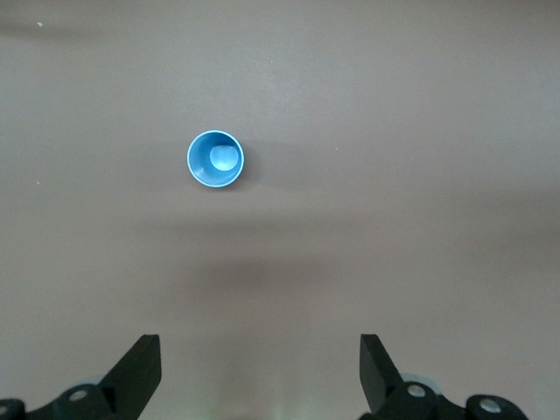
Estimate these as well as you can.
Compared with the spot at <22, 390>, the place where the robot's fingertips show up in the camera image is higher.
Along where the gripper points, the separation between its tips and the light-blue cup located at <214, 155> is 41.3 cm.
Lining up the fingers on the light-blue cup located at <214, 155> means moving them 10.4 cm left and 12.4 cm up.
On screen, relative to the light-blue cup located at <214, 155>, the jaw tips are lower.
